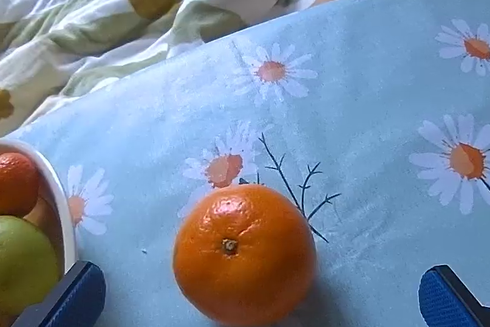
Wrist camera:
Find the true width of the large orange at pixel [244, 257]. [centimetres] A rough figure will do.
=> Roughly 6 centimetres.
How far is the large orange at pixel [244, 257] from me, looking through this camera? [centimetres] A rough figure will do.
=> Roughly 13 centimetres.
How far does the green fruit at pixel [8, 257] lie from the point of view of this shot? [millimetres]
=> Roughly 139 millimetres.
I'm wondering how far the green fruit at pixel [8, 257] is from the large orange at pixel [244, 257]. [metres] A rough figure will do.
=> Roughly 0.11 metres.
